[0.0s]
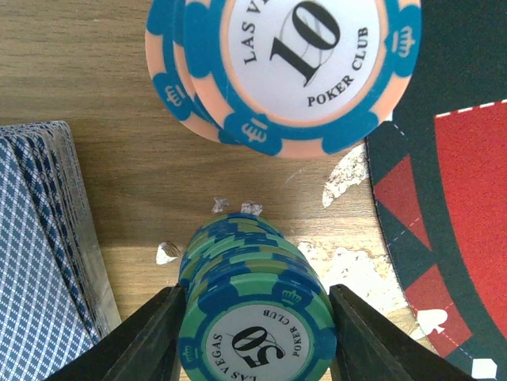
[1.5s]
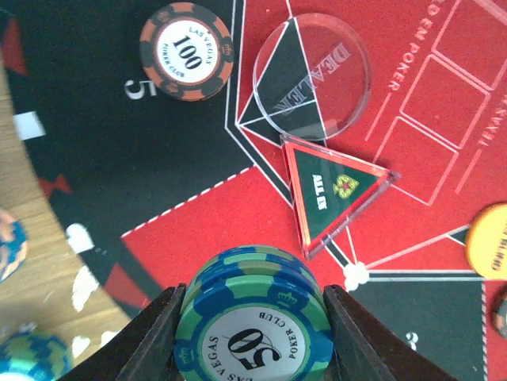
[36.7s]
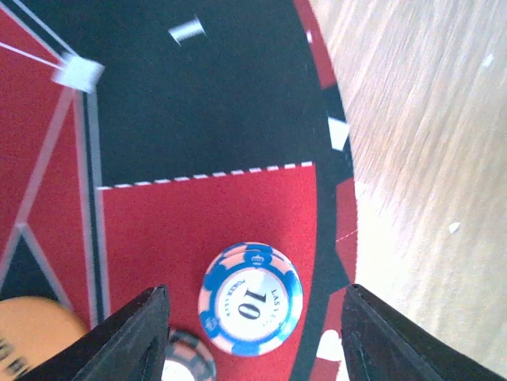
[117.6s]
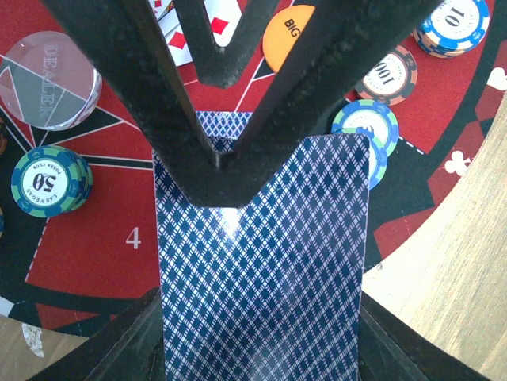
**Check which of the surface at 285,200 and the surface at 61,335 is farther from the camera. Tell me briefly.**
The surface at 61,335, I'd say.

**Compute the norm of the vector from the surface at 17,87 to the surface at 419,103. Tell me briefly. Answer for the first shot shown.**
About 13 centimeters.

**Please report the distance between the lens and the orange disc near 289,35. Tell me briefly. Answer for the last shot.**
The depth is 19 centimeters.

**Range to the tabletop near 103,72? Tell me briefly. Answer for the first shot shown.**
It's roughly 10 centimeters from the lens.

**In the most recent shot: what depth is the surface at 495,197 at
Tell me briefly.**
It's 19 centimeters away.

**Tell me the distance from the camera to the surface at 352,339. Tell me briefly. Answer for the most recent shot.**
Depth: 6 centimeters.

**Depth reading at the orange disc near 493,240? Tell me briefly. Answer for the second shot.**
19 centimeters, roughly.

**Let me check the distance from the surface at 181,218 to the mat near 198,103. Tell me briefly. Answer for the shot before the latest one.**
About 5 centimeters, straight-line.

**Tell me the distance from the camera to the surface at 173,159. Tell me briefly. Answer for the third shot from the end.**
Close to 16 centimeters.

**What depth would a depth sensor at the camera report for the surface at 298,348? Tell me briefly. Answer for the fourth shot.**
It's 8 centimeters away.

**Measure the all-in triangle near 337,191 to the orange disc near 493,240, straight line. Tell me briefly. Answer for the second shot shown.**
Around 11 centimeters, point to point.

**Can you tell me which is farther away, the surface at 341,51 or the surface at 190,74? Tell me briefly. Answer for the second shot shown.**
The surface at 341,51, I'd say.

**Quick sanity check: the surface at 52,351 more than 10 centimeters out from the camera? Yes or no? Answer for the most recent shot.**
yes

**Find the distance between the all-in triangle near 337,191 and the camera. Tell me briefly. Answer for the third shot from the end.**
I'd estimate 17 centimeters.

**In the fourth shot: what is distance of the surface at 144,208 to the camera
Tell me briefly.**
I'd say 19 centimeters.

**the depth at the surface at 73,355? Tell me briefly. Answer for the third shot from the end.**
Close to 17 centimeters.

